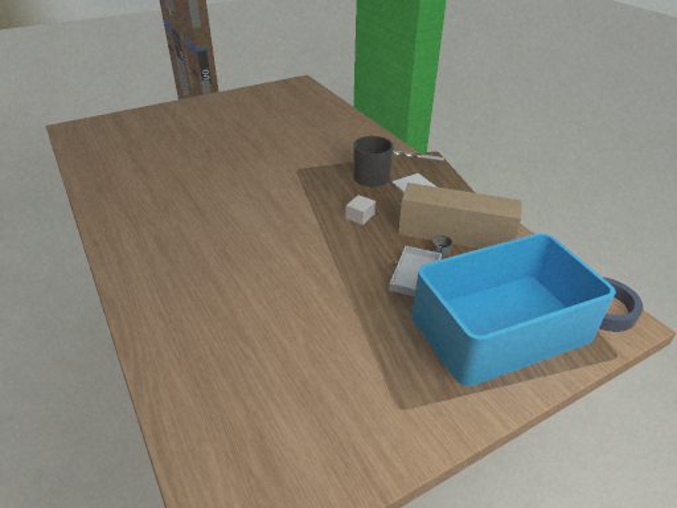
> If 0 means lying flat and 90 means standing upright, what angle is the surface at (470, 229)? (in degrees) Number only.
90
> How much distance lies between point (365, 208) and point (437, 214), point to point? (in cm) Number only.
13.8
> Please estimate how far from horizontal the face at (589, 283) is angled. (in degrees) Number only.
90
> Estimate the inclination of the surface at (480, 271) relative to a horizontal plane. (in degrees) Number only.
90
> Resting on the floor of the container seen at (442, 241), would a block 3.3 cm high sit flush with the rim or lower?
No
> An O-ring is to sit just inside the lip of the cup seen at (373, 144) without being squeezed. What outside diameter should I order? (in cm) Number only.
7.5
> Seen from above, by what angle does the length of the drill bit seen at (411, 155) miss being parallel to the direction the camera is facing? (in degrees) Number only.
73
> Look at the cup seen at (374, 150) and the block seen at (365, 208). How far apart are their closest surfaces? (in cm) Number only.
8.4
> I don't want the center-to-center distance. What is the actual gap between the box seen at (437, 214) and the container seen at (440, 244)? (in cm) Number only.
1.1
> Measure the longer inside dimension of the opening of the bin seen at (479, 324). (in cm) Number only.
22.7
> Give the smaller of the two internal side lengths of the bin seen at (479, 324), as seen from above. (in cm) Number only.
14.3
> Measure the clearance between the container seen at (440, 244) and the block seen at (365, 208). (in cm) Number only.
14.0
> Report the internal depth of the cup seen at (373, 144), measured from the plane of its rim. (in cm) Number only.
7.3
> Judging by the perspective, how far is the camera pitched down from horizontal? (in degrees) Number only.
39
